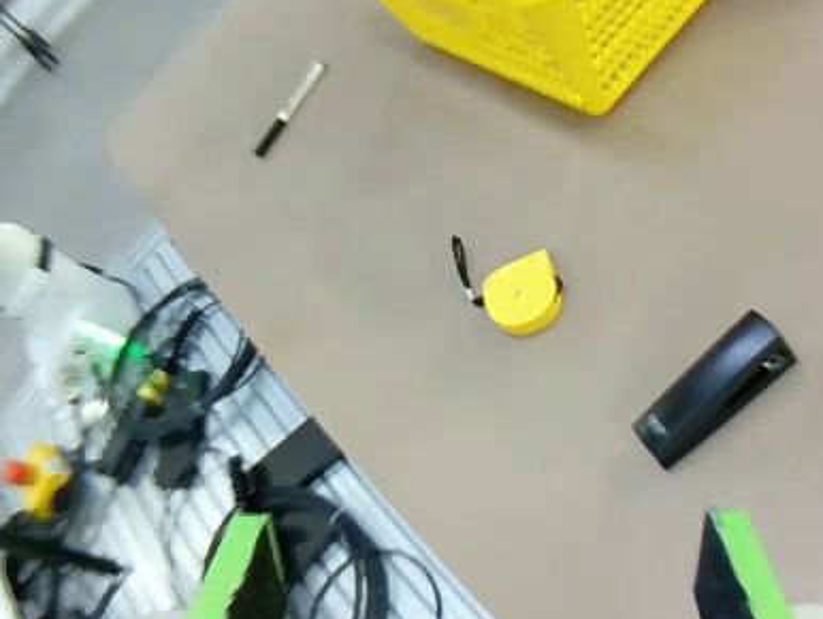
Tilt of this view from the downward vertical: 40°
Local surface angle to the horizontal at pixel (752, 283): 0°
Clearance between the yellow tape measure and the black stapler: 12.3 centimeters
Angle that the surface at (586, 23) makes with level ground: 79°
